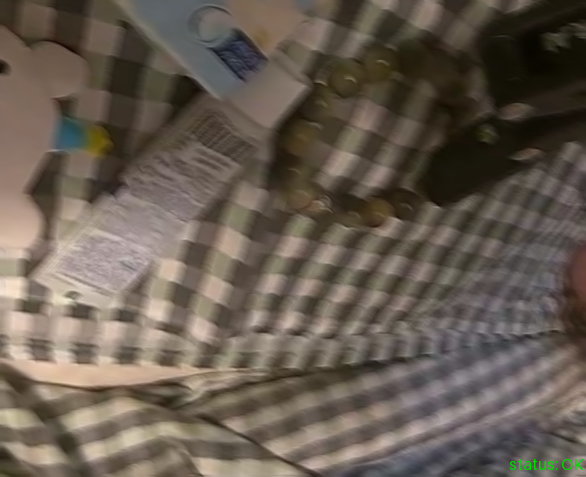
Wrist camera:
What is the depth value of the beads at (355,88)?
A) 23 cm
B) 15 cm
B
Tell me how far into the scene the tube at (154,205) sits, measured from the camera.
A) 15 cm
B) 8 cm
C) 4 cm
A
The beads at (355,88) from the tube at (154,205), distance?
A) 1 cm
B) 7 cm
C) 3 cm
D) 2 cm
B
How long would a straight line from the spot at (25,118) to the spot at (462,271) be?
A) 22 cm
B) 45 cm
A
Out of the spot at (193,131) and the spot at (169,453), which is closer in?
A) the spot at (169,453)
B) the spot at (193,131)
B
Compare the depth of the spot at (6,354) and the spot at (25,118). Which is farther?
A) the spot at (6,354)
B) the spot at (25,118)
A
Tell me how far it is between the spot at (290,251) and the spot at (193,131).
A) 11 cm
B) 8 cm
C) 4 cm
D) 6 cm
B
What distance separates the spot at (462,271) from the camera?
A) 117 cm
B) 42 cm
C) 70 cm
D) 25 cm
D
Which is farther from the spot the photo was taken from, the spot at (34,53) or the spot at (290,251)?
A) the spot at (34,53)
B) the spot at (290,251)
B
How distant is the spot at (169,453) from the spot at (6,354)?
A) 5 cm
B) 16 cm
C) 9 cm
C
